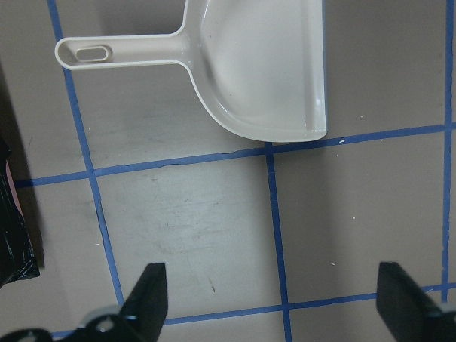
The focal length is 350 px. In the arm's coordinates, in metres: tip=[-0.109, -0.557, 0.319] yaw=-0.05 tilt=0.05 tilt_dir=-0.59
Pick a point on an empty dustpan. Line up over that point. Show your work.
Empty dustpan: at (264, 68)
Where the gripper would land: (251, 154)
Offset right in the picture ≈ 0.017 m
Offset up in the picture ≈ 0.110 m
Picture right, in the arm's axes = (cos(yaw), sin(yaw)) = (cos(-0.05), sin(-0.05)) = (0.999, -0.050)
Picture up, in the arm's axes = (-sin(yaw), cos(yaw)) = (0.050, 0.999)
Move = offset right × picture right + offset up × picture up = 0.017 × (0.999, -0.050) + 0.110 × (0.050, 0.999) = (0.022, 0.109) m
Goal = tip + move = (-0.109, -0.557) + (0.022, 0.109) = (-0.087, -0.448) m
Distance to move = √(0.022² + 0.109²) = 0.111 m
Lined up to begin with (within 0.02 m)? 0.111 ≥ 0.02, so no
